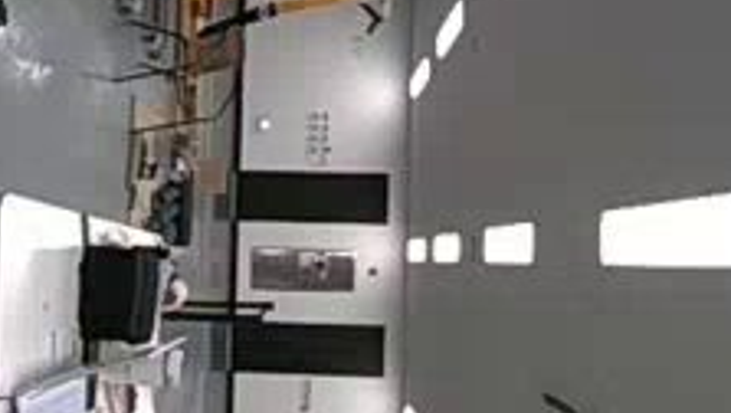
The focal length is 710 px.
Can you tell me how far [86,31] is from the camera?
3.571m

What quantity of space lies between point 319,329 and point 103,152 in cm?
672.3

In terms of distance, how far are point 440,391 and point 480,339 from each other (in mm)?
1781

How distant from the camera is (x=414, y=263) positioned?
31.718 ft

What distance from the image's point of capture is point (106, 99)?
3.955m

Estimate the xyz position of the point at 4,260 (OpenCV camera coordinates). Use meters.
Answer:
(-0.581, 0.087, 1.075)

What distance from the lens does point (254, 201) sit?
10.389 meters

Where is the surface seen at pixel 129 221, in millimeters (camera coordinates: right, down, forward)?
(-1545, 95, 4486)

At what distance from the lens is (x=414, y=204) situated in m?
10.042

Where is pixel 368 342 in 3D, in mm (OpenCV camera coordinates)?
(20, 1956, 10219)

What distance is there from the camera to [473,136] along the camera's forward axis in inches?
271.05

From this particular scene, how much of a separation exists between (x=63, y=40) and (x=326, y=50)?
7421 millimetres

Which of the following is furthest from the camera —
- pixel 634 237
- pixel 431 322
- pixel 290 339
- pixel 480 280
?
pixel 290 339

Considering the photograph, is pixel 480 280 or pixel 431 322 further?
pixel 431 322

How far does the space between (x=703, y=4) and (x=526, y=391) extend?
2834 millimetres

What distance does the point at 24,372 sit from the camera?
1.144 metres

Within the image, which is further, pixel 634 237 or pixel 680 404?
pixel 634 237

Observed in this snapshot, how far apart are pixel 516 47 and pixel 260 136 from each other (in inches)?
216.02

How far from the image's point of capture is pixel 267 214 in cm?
1038.3

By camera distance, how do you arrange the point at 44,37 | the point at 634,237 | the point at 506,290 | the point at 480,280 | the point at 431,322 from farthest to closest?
the point at 431,322 > the point at 480,280 > the point at 506,290 > the point at 634,237 > the point at 44,37

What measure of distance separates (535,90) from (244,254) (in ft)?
20.257

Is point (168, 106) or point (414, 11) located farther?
point (414, 11)

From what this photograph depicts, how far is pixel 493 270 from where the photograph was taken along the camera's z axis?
5.991m
